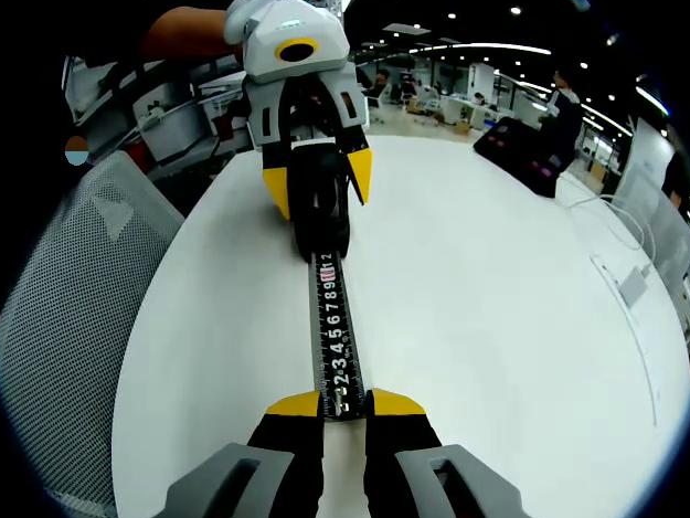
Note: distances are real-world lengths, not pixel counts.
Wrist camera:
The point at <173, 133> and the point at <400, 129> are 273 centimetres apart.
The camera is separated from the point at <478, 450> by 9 centimetres.
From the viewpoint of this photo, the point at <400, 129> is 277 centimetres away.
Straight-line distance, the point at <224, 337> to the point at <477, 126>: 428 centimetres.
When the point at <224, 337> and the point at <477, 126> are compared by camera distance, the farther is the point at <477, 126>.
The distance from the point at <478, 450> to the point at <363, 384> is 9 centimetres.
